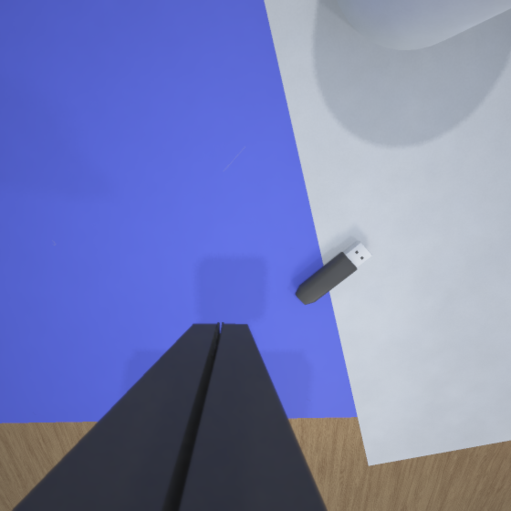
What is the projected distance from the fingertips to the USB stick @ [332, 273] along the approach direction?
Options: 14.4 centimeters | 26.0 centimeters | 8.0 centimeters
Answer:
8.0 centimeters
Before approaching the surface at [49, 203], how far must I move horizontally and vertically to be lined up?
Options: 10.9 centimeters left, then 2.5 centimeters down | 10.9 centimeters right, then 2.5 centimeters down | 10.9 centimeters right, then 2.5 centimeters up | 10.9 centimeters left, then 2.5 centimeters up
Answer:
10.9 centimeters left, then 2.5 centimeters up
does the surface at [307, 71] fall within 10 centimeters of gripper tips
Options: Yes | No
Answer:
No
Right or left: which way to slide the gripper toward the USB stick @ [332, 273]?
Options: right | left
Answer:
right
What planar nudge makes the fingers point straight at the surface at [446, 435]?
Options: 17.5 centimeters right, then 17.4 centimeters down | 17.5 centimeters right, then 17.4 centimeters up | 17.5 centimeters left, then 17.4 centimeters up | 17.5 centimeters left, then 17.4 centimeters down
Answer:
17.5 centimeters right, then 17.4 centimeters down
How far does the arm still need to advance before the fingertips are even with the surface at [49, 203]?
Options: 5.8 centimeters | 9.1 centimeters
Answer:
9.1 centimeters
